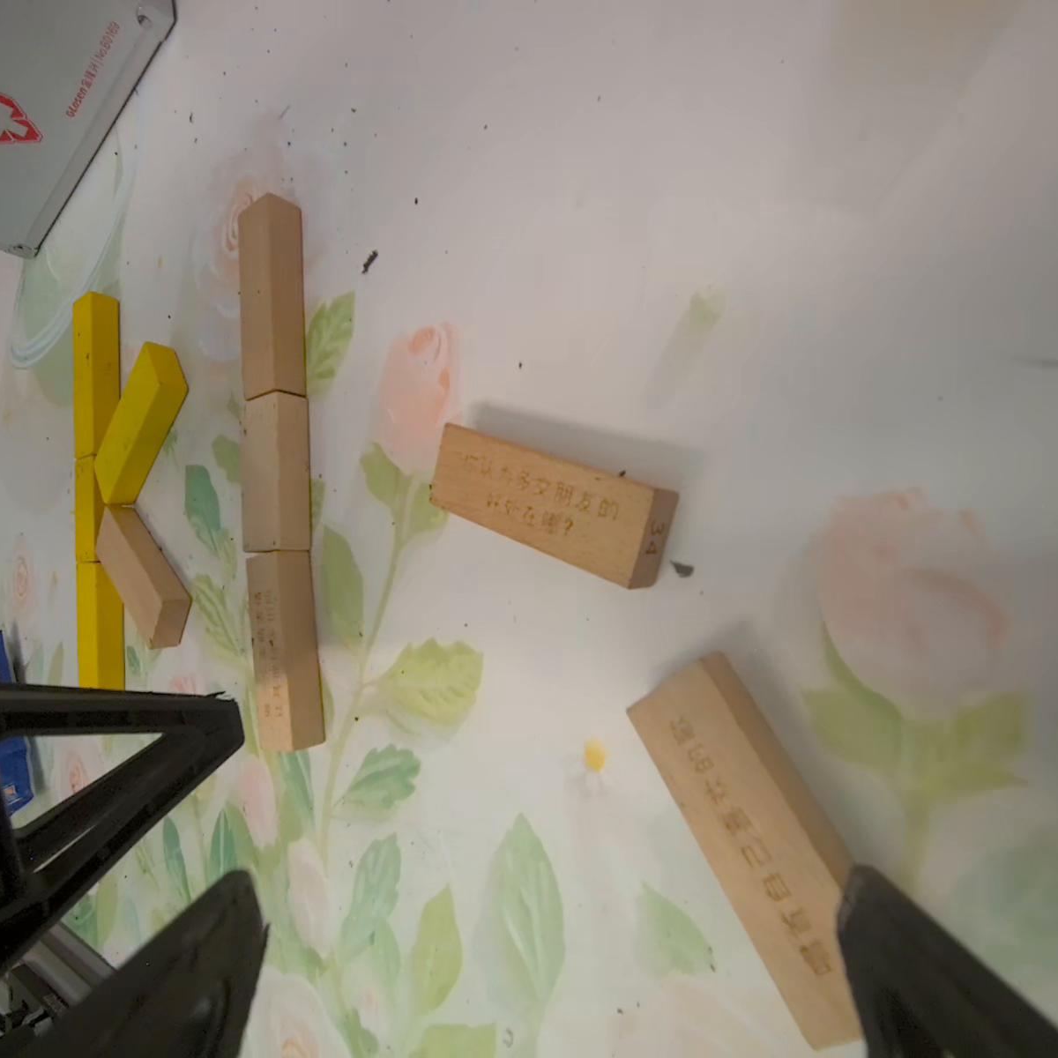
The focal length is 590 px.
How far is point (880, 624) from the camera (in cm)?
13.0
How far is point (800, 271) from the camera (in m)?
0.139
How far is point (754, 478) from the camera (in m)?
0.145
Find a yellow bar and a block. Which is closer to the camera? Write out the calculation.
Yellow bar: pixel (153, 398), depth: about 30.6 cm
Block: pixel (777, 853), depth: about 12.8 cm
Compare the depths: 12.8 < 30.6
Closer to the camera: block
